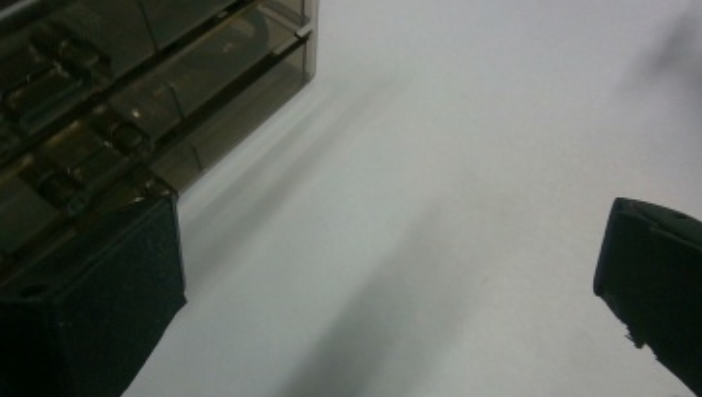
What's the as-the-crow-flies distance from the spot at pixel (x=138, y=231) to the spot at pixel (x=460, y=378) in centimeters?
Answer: 14.0 cm
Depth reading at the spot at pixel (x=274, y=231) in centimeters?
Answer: 18.5 cm
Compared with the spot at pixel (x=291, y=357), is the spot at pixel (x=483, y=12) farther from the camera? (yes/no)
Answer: yes
